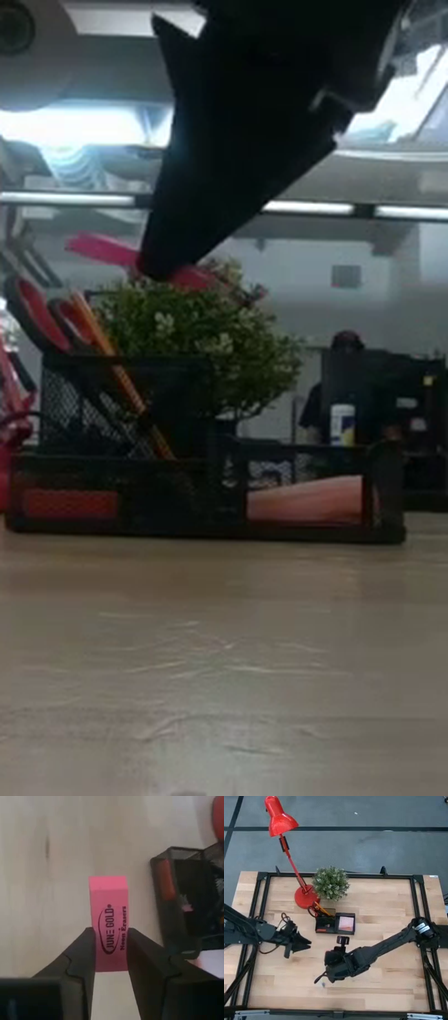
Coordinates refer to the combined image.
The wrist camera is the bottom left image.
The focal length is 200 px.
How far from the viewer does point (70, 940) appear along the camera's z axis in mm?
202

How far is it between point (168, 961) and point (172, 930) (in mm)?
175

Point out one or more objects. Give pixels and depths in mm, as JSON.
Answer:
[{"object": "pink eraser", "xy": [107, 921], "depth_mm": 103}, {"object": "organizer", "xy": [200, 902], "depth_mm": 269}]

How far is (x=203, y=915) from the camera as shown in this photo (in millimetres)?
264

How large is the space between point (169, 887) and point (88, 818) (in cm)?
12.5

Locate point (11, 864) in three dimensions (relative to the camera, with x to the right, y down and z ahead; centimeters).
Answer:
(-9.8, -4.3, 18.7)

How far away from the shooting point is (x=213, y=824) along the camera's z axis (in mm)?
345

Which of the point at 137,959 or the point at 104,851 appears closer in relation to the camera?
the point at 137,959

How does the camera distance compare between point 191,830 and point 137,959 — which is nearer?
point 137,959

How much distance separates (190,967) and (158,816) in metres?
0.271

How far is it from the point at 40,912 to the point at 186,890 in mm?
193

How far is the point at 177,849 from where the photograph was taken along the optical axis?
0.804 ft

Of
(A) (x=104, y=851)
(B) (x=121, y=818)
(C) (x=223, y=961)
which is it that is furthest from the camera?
(C) (x=223, y=961)

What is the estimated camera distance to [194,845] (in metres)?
0.319

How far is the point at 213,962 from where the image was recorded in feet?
0.893

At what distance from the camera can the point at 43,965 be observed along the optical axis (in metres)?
0.185

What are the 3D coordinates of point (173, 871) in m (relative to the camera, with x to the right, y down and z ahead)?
(0.068, -0.042, 0.239)

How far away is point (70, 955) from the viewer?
0.238ft
